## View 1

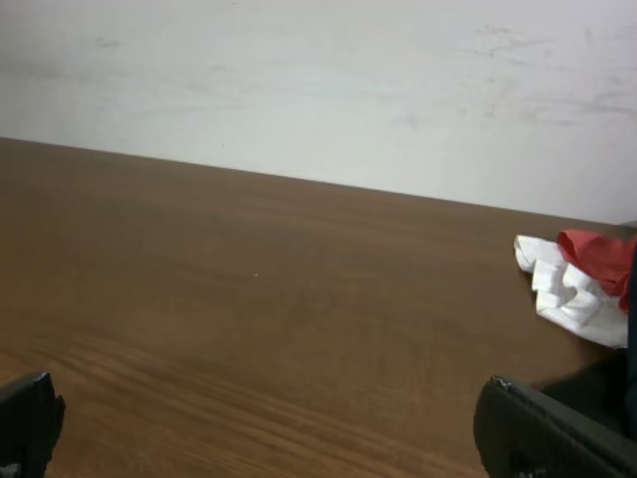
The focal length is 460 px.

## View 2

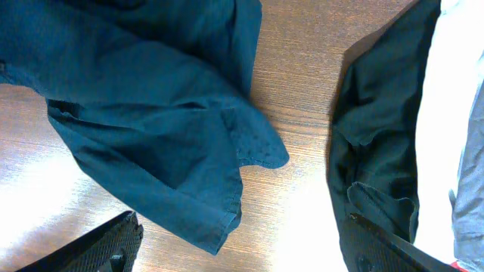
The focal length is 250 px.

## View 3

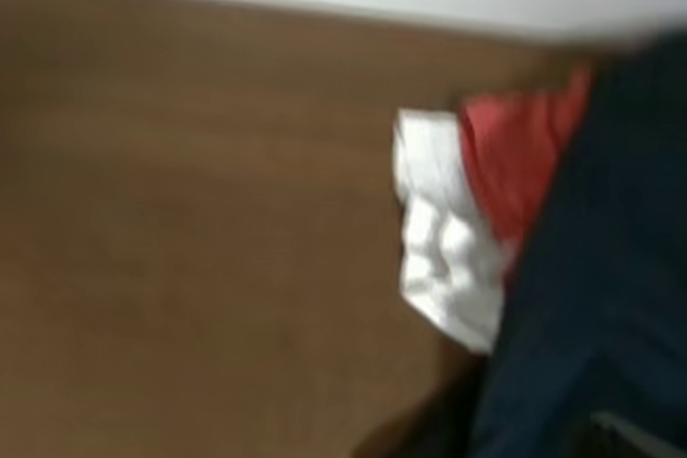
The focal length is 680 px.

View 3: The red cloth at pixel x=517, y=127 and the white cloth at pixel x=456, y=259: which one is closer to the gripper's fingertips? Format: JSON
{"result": "white cloth"}

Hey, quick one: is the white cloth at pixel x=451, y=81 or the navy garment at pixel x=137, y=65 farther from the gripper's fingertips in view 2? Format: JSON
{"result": "white cloth"}

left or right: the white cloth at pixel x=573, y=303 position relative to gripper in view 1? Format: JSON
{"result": "right"}

